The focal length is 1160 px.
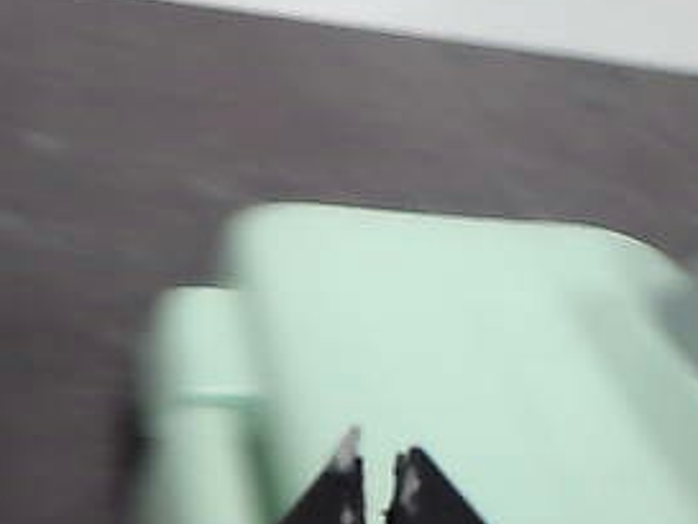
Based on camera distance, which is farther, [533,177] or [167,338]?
[533,177]

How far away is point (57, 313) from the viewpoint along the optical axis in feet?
1.45

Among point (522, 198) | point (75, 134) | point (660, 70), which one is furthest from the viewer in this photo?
point (660, 70)

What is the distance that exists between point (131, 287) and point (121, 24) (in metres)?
0.26

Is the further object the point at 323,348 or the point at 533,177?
the point at 533,177

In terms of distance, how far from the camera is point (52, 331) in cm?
43.4

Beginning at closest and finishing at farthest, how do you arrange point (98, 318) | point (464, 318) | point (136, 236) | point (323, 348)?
point (323, 348)
point (464, 318)
point (98, 318)
point (136, 236)

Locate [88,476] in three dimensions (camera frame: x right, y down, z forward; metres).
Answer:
(-0.084, 0.069, 0.380)

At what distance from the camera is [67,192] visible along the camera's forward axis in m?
0.51

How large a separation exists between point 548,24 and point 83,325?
479mm

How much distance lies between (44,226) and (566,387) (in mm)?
249

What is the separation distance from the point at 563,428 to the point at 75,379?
0.18 metres

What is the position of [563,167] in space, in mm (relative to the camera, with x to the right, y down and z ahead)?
(124, -55, 665)

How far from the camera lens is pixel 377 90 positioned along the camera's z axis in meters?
0.69

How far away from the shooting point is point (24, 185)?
20.02 inches

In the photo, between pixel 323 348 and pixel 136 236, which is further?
pixel 136 236

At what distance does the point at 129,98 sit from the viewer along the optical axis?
59.9cm

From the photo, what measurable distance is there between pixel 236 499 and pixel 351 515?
0.615 feet

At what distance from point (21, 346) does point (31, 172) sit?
0.12 metres

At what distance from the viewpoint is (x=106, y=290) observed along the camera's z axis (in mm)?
463

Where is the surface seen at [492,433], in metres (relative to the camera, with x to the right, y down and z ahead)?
(0.038, 0.046, 0.310)

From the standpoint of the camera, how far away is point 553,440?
31.2 centimetres

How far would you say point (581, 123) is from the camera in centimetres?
72.7
